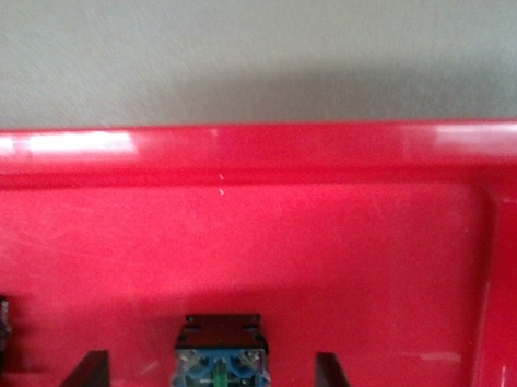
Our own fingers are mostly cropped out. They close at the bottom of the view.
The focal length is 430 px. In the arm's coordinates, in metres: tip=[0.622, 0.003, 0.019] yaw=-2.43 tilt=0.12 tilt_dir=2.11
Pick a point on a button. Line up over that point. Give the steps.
Button: pixel (220, 366)
Going straight down, the gripper lands at: (211, 383)
Offset right in the image: about 0.004 m
Offset up in the image: about 0.012 m
Image right, in the arm's axes = (cos(yaw), sin(yaw)) = (cos(-2.43), sin(-2.43)) = (-0.757, -0.653)
Image up, in the arm's axes = (-sin(yaw), cos(yaw)) = (0.653, -0.757)
Move = offset right * image right + offset up * image up = 0.004 * (-0.757, -0.653) + 0.012 * (0.653, -0.757) = (0.005, -0.012) m
Goal = tip + move = (0.622, 0.003) + (0.005, -0.012) = (0.627, -0.009) m
Length of the move = sqrt(0.005^2 + (-0.012)^2) = 0.013 m
Lined up already (within 0.02 m)? 0.013 < 0.02, so yes
